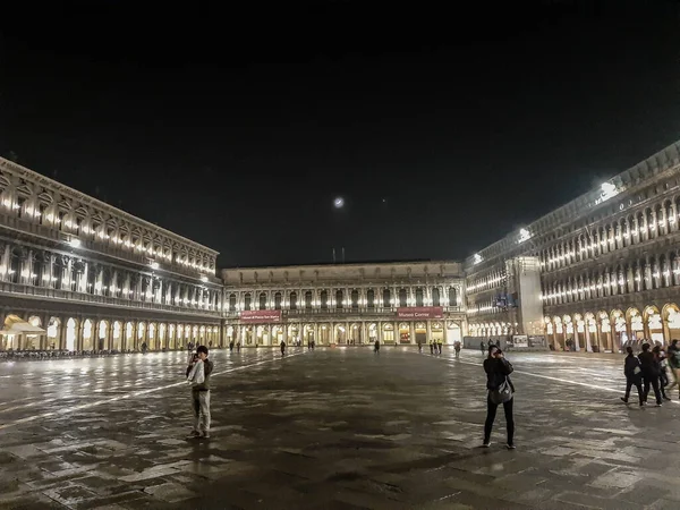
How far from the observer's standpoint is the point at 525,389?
51.1 feet

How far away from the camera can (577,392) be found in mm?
14367

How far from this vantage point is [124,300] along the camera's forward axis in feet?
181

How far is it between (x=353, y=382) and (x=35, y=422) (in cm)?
1062

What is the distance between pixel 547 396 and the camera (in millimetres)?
13656

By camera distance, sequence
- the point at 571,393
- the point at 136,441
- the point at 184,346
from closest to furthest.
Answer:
the point at 136,441 → the point at 571,393 → the point at 184,346

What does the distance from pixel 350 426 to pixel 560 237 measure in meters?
48.5

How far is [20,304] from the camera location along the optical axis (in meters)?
40.3

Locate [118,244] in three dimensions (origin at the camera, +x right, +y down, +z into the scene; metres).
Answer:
(-26.04, -1.27, 59.19)

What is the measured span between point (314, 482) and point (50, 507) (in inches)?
105

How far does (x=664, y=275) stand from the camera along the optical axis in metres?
36.0

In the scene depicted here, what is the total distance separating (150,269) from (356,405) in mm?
55329

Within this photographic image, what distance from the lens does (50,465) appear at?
6.57m

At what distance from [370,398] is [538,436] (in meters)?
5.84

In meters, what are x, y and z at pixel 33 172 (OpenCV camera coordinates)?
(-27.62, -7.40, 45.38)

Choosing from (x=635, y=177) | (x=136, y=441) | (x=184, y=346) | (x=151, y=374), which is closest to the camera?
(x=136, y=441)

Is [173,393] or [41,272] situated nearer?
[173,393]

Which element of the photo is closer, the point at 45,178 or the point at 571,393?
the point at 571,393

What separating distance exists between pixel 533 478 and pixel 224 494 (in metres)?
3.43

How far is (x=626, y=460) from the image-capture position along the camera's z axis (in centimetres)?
650

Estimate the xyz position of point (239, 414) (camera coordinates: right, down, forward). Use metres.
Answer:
(-2.15, 3.42, 10.80)

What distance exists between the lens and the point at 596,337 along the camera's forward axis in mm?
44844

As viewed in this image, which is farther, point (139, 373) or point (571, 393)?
point (139, 373)
